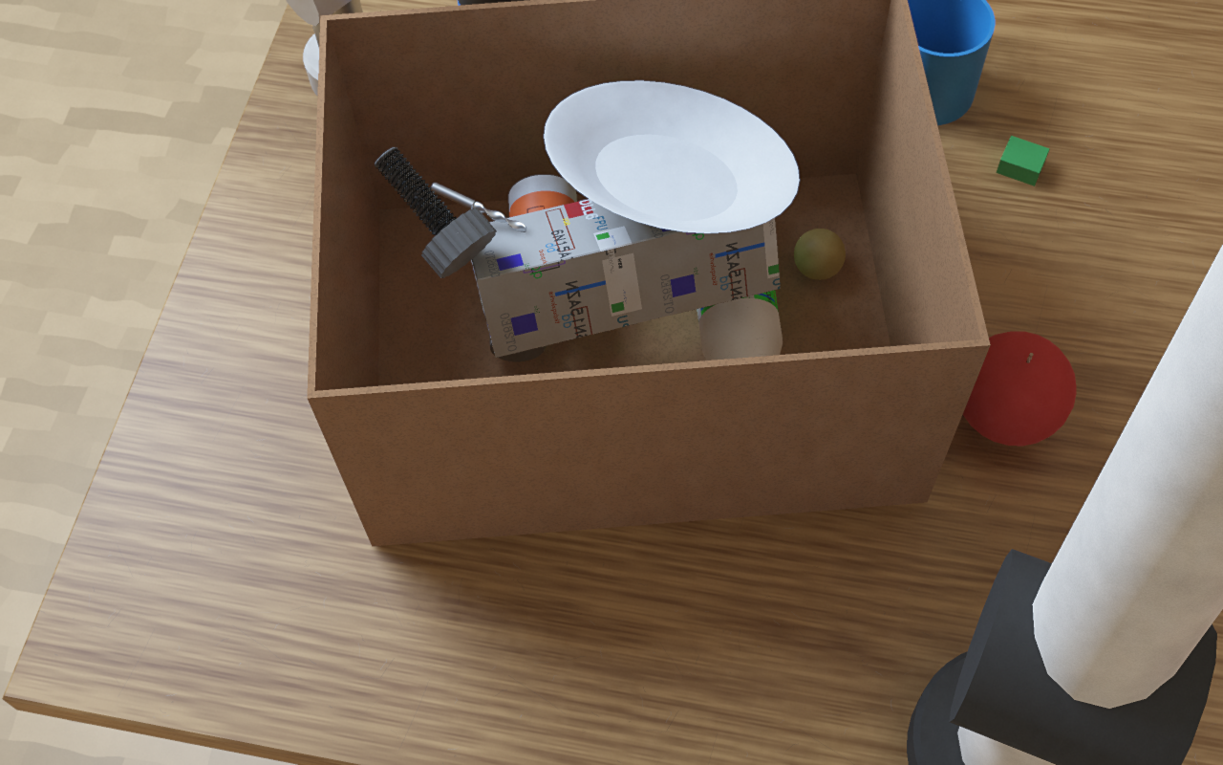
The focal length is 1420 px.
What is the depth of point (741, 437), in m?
0.912
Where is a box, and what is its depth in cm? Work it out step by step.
Location: (610, 273)
Opposite edges: (479, 293), (774, 221)
Apparent span = sqrt((774 - 479)^2 + (293 - 221)^2) = 304 px
Physical span ≈ 20.4 cm
Distance from the camera = focal length * physical span / apparent span = 1420 * 20.4 / 304 = 95.3 cm
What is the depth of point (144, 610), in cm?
99.9
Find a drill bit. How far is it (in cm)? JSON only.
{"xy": [472, 205], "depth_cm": 97.2}
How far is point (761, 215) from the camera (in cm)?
92.2
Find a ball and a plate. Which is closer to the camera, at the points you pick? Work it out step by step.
Ball: at (819, 253), depth ≈ 108.5 cm
Plate: at (671, 157), depth ≈ 98.1 cm
Comparison: 98.1 < 108.5
Closer: plate
